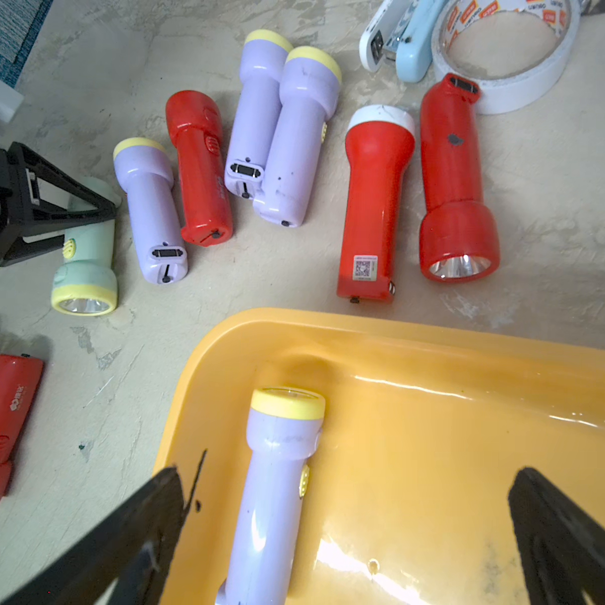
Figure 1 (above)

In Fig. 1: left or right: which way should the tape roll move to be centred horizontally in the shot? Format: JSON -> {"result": "left"}
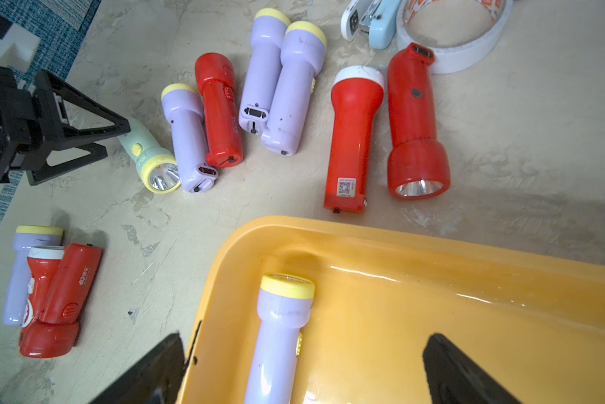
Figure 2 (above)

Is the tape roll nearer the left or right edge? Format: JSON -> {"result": "right"}
